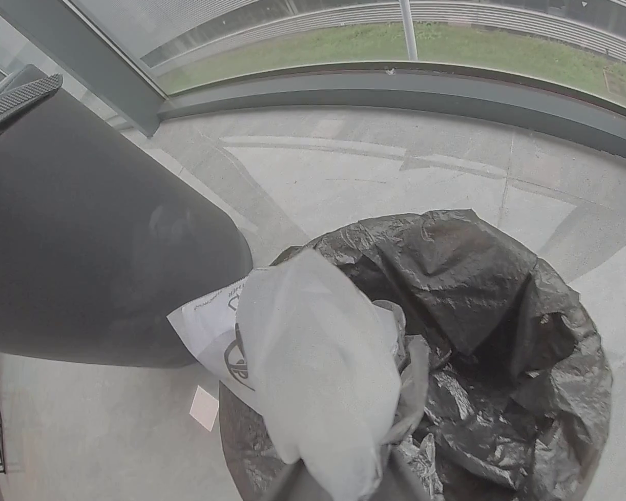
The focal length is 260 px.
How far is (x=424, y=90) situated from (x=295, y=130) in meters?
0.29

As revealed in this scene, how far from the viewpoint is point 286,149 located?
583mm

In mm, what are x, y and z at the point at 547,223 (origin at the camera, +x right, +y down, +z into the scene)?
(352, -51, 314)

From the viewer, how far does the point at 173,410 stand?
453 mm

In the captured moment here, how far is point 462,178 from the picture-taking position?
397 millimetres

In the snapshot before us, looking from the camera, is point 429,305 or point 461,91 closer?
point 429,305

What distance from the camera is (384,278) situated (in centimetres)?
15.9

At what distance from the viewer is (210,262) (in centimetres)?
37.2

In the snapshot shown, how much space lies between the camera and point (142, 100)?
34.11 inches

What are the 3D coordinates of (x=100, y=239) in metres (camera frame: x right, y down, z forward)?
(-0.216, -0.015, 0.233)

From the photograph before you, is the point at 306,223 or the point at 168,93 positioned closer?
the point at 306,223

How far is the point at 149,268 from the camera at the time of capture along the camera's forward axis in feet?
0.94

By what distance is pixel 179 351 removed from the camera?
366 millimetres

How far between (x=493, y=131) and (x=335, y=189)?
314 mm

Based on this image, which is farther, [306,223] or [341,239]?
[306,223]

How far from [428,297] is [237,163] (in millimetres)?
600

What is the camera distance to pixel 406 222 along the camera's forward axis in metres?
0.15

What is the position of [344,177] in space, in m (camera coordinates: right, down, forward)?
(0.057, -0.136, 0.489)

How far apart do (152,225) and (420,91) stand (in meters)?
0.49

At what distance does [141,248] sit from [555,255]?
54.2 centimetres

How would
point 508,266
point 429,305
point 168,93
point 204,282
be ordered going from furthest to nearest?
point 168,93, point 204,282, point 429,305, point 508,266

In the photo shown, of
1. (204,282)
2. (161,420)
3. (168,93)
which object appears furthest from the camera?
(168,93)

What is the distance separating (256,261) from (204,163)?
0.38 m
